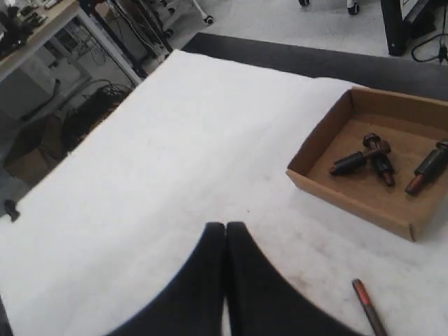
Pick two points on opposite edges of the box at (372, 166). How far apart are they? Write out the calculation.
Actual size ≈ 16.0 cm
Edge pixels: (351, 212), (407, 95)
Size in the image = sqrt((407 - 351)^2 + (212 - 95)^2) = 130 px
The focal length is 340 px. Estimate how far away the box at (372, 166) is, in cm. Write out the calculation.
Depth = focal length * actual size / size in the image = 340 * 16.0 / 130 = 41.8 cm
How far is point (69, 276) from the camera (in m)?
0.532
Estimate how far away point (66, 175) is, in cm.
71.5
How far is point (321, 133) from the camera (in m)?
0.453
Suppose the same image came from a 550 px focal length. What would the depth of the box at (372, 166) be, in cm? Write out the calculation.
Depth = focal length * actual size / size in the image = 550 * 16.0 / 130 = 67.7 cm
